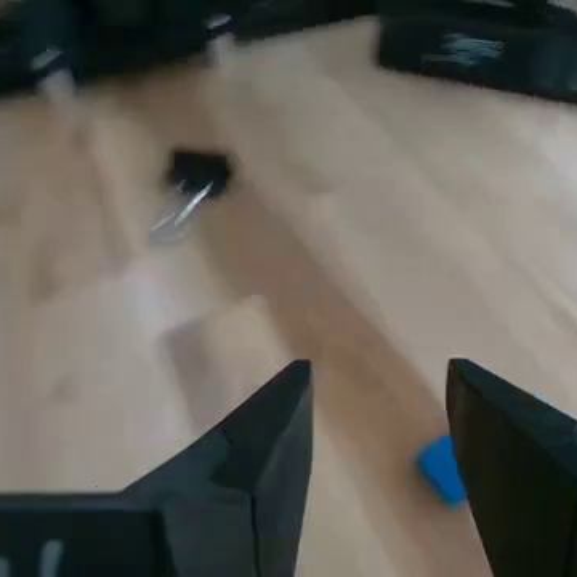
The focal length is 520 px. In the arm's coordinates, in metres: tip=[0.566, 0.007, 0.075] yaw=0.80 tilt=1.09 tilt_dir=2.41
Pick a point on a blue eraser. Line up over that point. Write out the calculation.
Blue eraser: pixel (439, 470)
Spot straight below the gripper: (389, 507)
Offset right in the image ~ 0.017 m
Offset up in the image ~ 0.010 m
Image right, in the arm's axes = (cos(yaw), sin(yaw)) = (cos(0.80), sin(0.80)) = (0.697, 0.717)
Image up, in the arm's axes = (-sin(yaw), cos(yaw)) = (-0.717, 0.697)
Move = offset right * image right + offset up * image up = 0.017 * (0.697, 0.717) + 0.010 * (-0.717, 0.697) = (0.005, 0.019) m
Target = tip + move = (0.566, 0.007) + (0.005, 0.019) = (0.571, 0.026) m
Length of the move = sqrt(0.005**2 + 0.019**2) = 0.01965 m
Lined up already (within 0.02 m)? 0.01965 < 0.02, so yes
